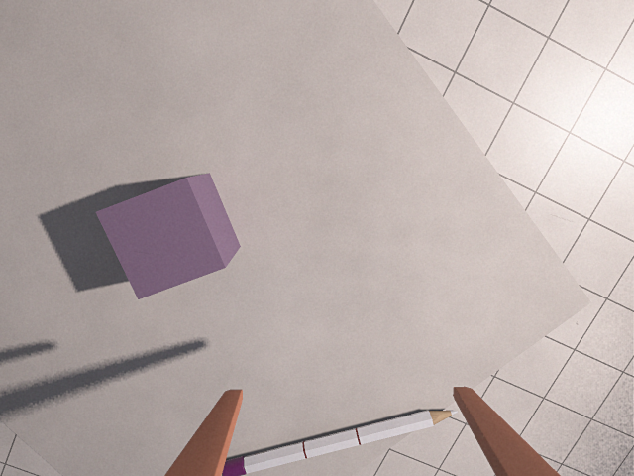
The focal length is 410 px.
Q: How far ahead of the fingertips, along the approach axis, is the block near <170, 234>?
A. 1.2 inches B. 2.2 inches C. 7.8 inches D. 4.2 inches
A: B
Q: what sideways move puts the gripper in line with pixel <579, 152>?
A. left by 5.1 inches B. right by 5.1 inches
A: B
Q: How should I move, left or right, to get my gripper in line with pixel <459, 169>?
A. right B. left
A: A
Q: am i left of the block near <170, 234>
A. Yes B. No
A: B
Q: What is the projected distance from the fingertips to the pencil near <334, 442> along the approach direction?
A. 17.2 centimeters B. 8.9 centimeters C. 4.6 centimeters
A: B
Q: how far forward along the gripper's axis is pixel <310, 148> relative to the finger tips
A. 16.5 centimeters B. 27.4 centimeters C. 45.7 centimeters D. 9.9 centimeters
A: D
